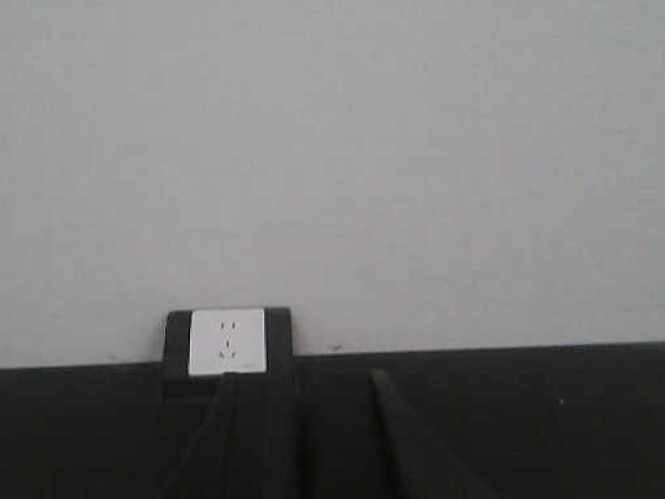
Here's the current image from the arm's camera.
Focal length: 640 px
From the lens, the point at x=185, y=463 is about 9.3 cm away.
Judging by eye, the point at x=298, y=146 is 73.8 cm from the camera.
Relative to the point at x=303, y=468, the point at x=74, y=269 is further back by 65.8 cm.
Looking through the camera, the point at x=344, y=315 is about 80.8 cm away.
The point at x=250, y=352 sits 73.7 cm from the camera.
Measured in 3D, the distance from the point at x=185, y=463 to the point at x=74, y=269 is 71.8 cm.
